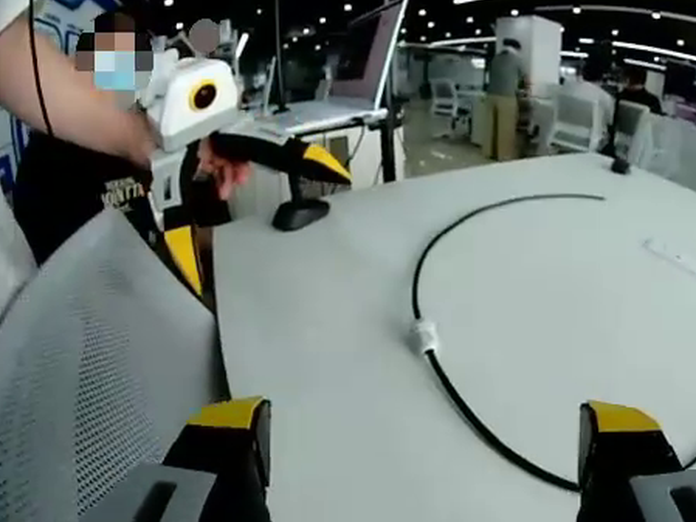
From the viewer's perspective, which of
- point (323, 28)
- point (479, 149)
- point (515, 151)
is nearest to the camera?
point (515, 151)

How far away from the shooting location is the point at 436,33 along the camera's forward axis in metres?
4.356

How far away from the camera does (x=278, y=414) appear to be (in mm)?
233

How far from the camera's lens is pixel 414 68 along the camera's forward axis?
14.610 feet

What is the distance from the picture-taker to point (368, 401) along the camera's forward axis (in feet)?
0.769

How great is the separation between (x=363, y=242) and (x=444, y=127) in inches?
167.58

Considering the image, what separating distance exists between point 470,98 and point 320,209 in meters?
4.041

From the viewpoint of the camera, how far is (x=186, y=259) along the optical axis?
0.219m

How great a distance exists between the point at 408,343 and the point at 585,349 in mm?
166

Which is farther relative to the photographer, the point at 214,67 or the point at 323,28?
the point at 323,28

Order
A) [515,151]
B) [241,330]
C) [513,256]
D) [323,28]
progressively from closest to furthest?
1. [241,330]
2. [513,256]
3. [515,151]
4. [323,28]

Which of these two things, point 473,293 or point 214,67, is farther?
point 473,293

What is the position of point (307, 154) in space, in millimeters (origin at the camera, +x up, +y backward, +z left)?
(93, -278, 38)

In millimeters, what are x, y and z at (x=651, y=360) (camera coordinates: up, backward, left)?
(-100, -195, -272)

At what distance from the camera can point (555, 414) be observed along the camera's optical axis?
0.188 m

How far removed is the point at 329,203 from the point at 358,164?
61.26 inches

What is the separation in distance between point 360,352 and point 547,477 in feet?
0.605

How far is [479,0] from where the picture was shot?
12.299 ft

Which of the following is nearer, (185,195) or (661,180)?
(185,195)

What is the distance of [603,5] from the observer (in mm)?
2711

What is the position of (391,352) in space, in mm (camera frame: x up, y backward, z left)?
(-80, -276, -36)

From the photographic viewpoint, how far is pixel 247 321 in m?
0.334

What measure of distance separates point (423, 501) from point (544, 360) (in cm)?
16.0
